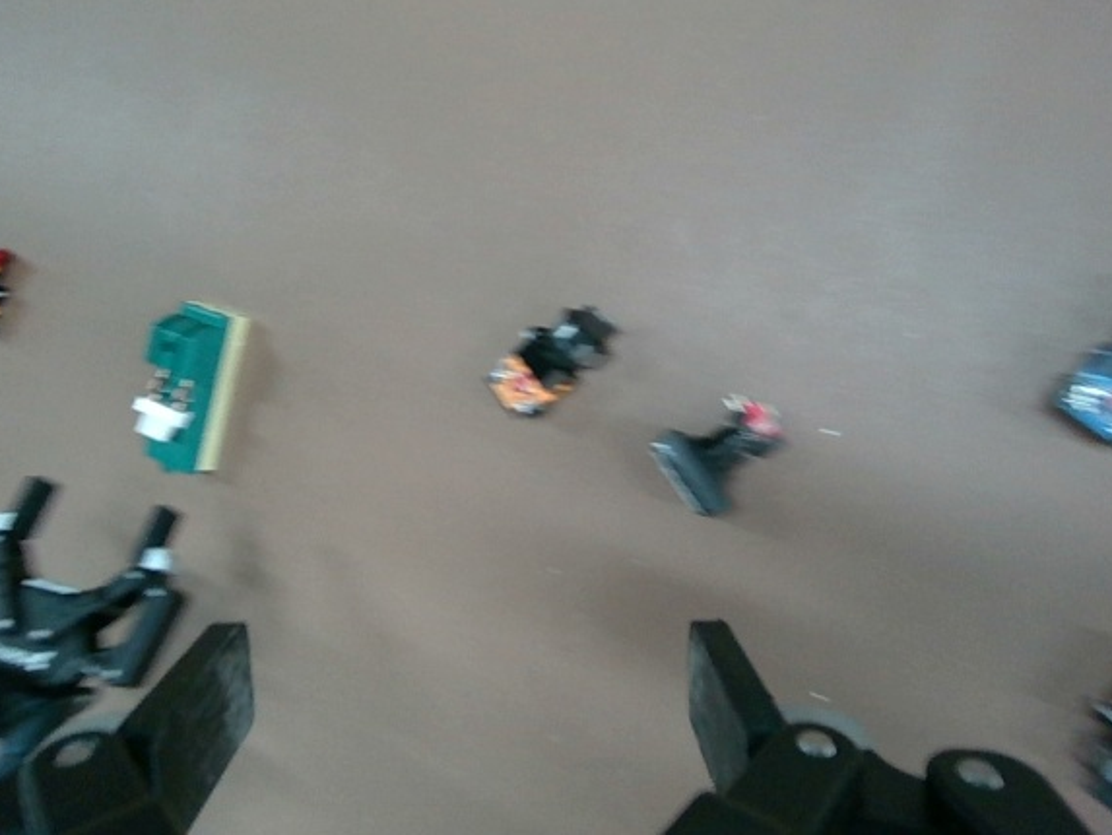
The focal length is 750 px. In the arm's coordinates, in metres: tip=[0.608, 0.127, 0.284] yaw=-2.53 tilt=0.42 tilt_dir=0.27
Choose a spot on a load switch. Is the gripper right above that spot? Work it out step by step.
Load switch: at (189, 389)
Where the gripper would land: (687, 487)
Gap right in the image ≈ -0.345 m
Gap up in the image ≈ 0.059 m
Image right, in the arm's axes = (cos(yaw), sin(yaw)) = (cos(-2.53), sin(-2.53)) = (-0.819, -0.574)
Image up, in the arm's axes = (-sin(yaw), cos(yaw)) = (0.574, -0.819)
Move = gap right × image right + gap up × image up = -0.345 × (-0.819, -0.574) + 0.059 × (0.574, -0.819) = (0.316, 0.150) m
Target = tip + move = (0.608, 0.127) + (0.316, 0.150) = (0.924, 0.277) m
Distance to move = √(0.316² + 0.150²) = 0.350 m
Lined up (within 0.02 m)? 0.350 ≥ 0.02, so no
